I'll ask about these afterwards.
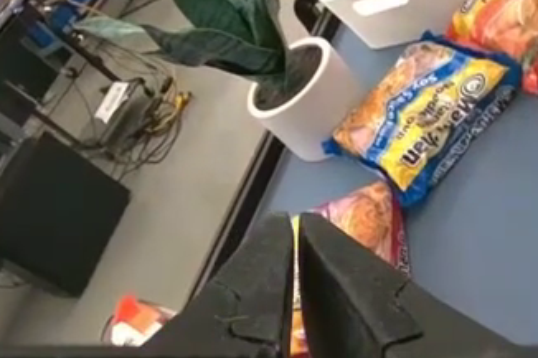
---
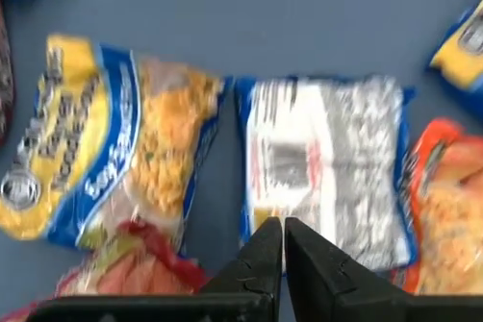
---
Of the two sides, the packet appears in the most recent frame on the left.
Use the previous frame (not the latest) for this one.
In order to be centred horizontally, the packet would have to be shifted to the left.
